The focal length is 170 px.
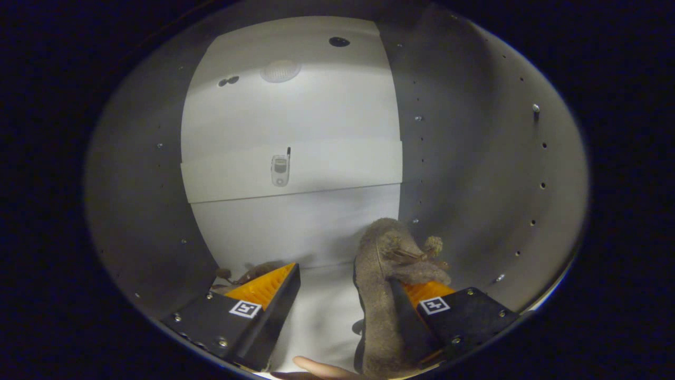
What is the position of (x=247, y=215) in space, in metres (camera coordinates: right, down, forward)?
(-0.262, 0.059, 0.426)

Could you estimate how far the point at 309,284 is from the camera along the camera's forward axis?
0.50 m

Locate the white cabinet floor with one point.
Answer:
(327, 311)

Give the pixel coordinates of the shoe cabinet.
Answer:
[464, 174]

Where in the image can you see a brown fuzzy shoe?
[377,295]

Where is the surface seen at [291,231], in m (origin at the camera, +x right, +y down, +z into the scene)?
(-0.144, 0.115, 0.471)

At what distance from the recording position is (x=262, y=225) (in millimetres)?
445

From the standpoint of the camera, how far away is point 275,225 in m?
0.45

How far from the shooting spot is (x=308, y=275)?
53.9 centimetres

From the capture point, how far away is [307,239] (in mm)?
491

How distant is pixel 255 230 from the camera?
0.45 m

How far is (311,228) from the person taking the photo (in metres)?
0.48

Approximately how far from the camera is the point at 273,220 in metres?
0.45

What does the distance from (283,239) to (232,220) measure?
16.8 centimetres
